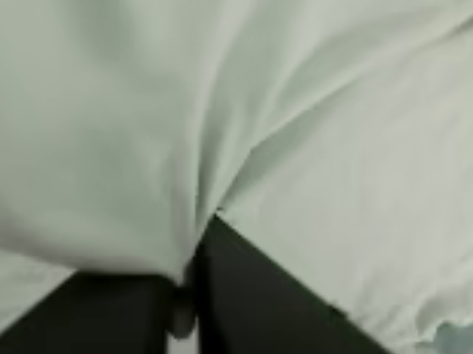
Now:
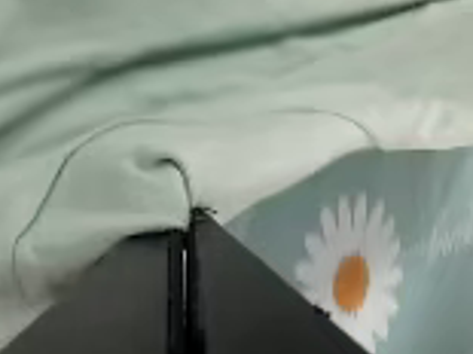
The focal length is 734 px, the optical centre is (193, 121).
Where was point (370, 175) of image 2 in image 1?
out of view
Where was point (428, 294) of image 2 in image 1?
out of view
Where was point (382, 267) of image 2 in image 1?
out of view
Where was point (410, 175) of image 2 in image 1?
out of view
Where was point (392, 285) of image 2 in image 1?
out of view
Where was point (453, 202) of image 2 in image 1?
out of view
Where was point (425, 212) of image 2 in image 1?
out of view
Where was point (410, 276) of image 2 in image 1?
out of view
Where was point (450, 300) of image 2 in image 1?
out of view
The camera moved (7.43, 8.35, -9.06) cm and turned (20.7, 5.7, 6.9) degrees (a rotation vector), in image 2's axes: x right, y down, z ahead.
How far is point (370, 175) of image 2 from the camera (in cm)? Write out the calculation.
Same point in image 1: out of view, so can't triangulate
Estimated depth ≈ 50.7 cm
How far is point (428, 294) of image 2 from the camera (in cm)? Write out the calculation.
Same point in image 1: out of view, so can't triangulate
Estimated depth ≈ 56.5 cm
